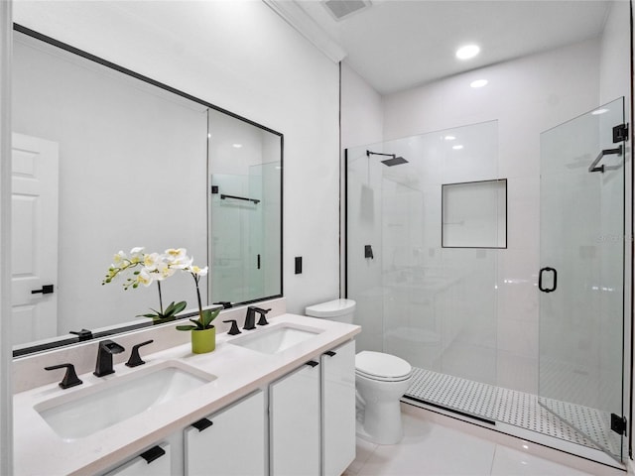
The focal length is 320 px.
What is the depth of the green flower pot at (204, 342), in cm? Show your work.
Edges: (203, 329), (203, 354)
Physical span ≈ 10.3 cm
Span in pixels = 354 - 329 = 25 px
Distance from the camera = focal length · physical span / span in pixels = 320 · 10.3 / 25 = 131.8 cm
